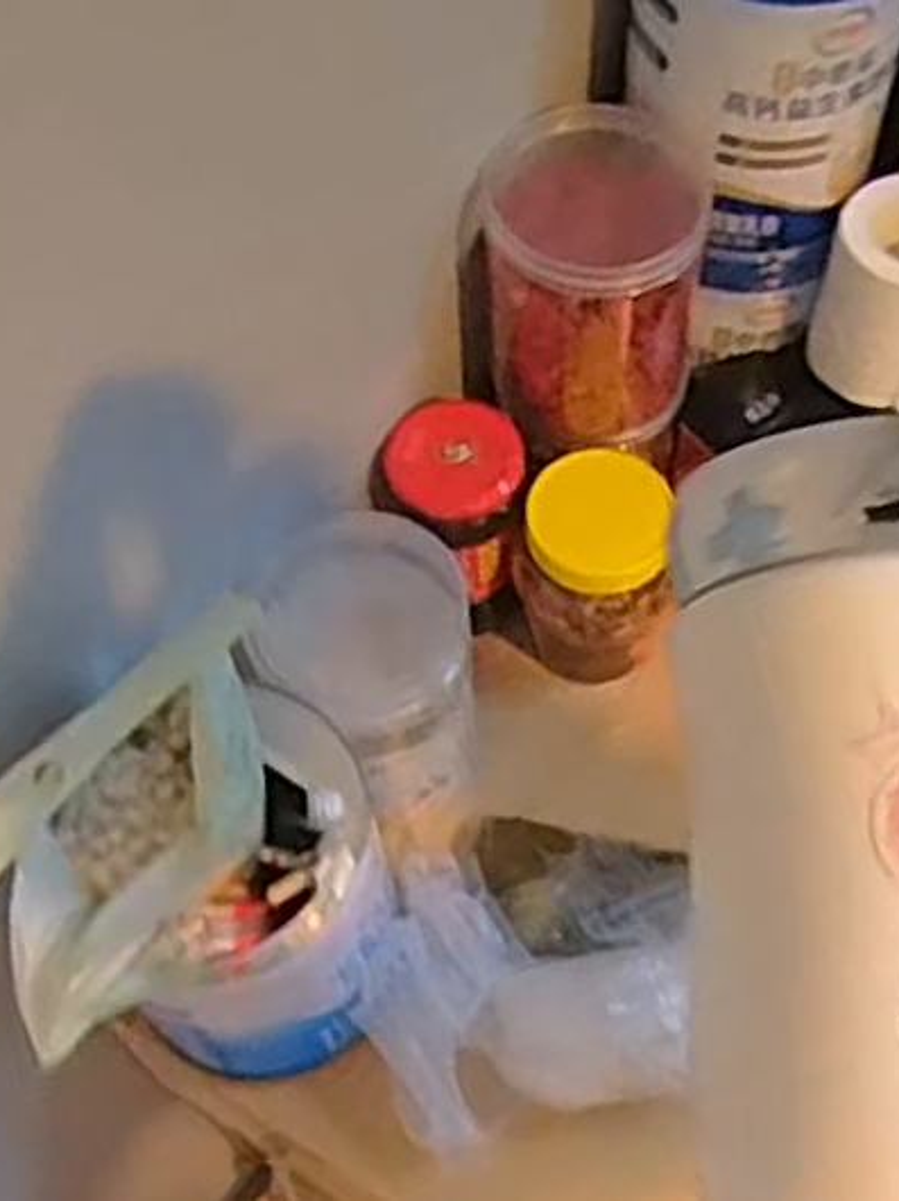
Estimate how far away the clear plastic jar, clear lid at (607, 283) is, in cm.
71.0
